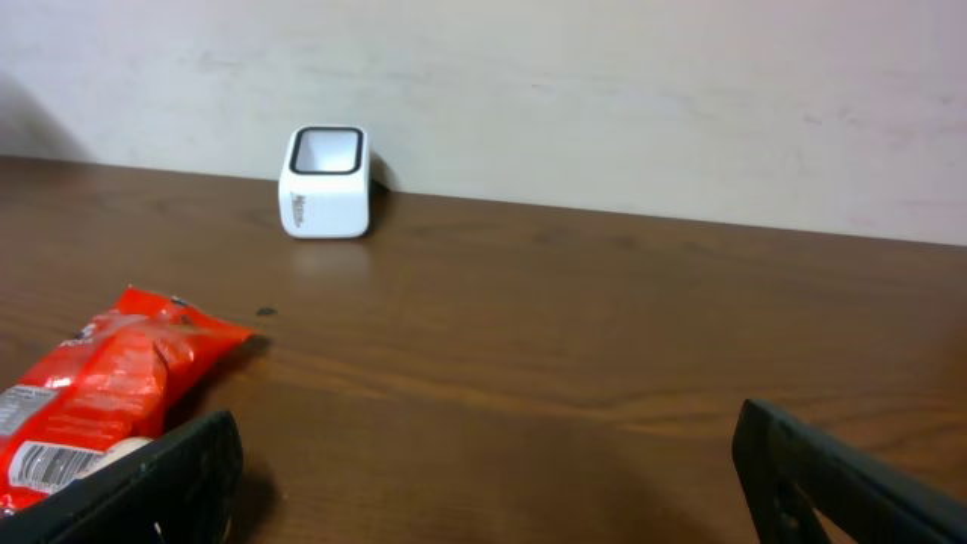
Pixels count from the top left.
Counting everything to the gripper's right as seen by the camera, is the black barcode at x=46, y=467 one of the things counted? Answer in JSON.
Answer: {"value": "no"}
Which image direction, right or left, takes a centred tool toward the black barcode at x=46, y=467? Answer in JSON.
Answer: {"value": "left"}
